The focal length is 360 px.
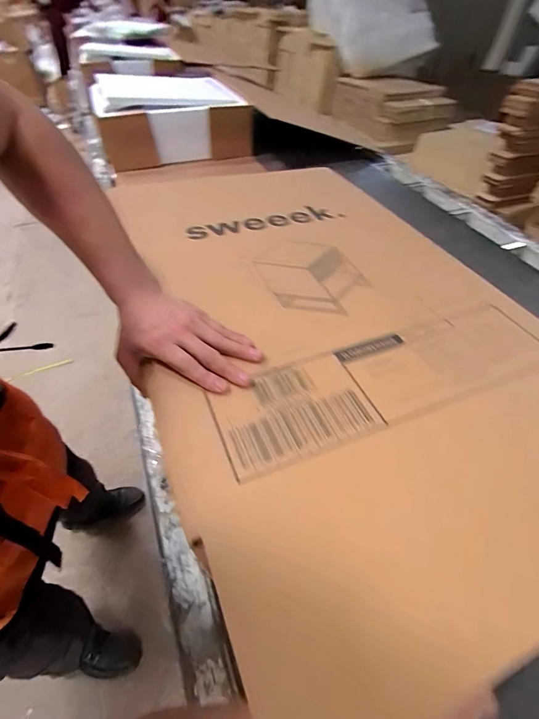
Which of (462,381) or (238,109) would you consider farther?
(238,109)

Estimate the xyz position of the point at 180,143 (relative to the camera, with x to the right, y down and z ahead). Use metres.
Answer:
(-0.288, -0.696, 1.150)

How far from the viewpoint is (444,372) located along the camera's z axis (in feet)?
1.295

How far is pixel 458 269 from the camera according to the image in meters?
0.529

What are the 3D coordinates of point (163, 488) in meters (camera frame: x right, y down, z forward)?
(-0.142, 0.174, 0.479)

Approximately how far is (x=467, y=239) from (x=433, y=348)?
0.679 m

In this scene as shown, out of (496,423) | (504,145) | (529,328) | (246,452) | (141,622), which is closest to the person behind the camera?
(246,452)

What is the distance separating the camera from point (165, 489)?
0.480 m

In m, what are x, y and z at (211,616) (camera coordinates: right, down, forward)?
(-0.063, 0.279, 0.387)

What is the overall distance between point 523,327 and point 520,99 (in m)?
1.769

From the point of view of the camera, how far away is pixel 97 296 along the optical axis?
1987mm

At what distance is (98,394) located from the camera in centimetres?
160.0

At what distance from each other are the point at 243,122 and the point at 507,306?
1069mm

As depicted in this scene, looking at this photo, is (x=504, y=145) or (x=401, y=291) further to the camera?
(x=504, y=145)

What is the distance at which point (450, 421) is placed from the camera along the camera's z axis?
0.358m

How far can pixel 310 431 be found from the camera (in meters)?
0.340

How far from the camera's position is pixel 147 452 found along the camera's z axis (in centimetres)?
50.4

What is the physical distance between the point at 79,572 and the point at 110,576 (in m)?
0.095

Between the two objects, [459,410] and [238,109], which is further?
[238,109]

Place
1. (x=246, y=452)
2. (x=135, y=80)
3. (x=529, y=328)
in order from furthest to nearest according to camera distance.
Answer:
(x=135, y=80), (x=529, y=328), (x=246, y=452)

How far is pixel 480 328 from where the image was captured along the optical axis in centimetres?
44.8

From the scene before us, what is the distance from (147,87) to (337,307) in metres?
1.263

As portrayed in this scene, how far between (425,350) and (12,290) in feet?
7.308
